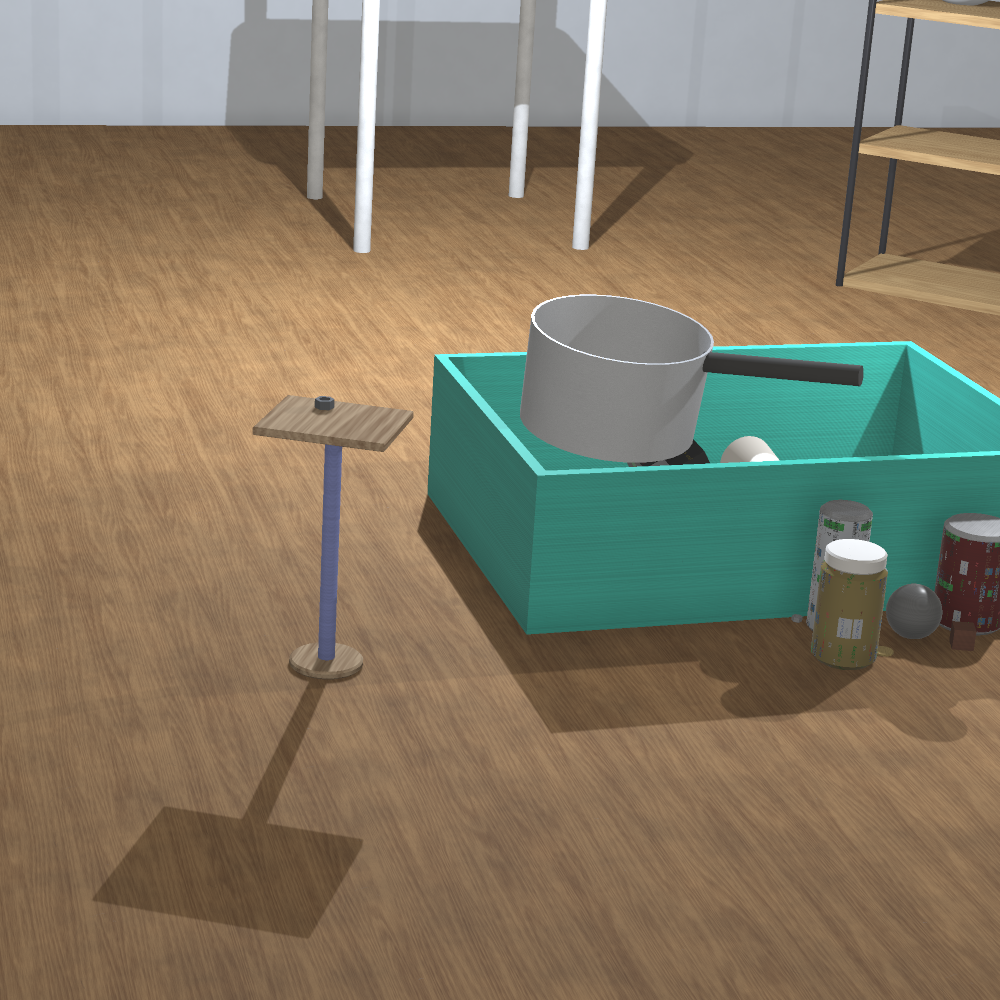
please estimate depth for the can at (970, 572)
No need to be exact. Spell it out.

seven feet

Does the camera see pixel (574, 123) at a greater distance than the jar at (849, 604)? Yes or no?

yes

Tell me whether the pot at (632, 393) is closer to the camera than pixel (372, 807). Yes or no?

no

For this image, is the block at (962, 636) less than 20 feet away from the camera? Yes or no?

yes

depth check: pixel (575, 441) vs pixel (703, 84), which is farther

pixel (703, 84)

